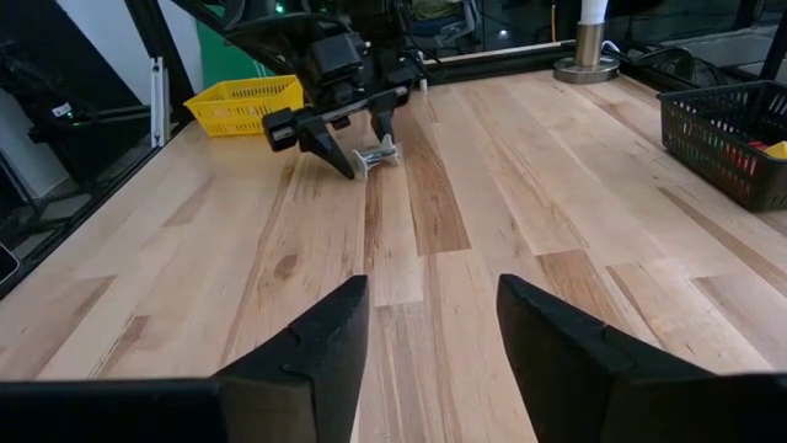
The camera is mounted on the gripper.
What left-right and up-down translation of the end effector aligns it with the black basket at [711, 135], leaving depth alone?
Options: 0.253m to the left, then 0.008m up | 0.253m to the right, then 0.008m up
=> 0.253m to the right, then 0.008m up
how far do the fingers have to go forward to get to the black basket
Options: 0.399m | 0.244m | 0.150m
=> 0.244m
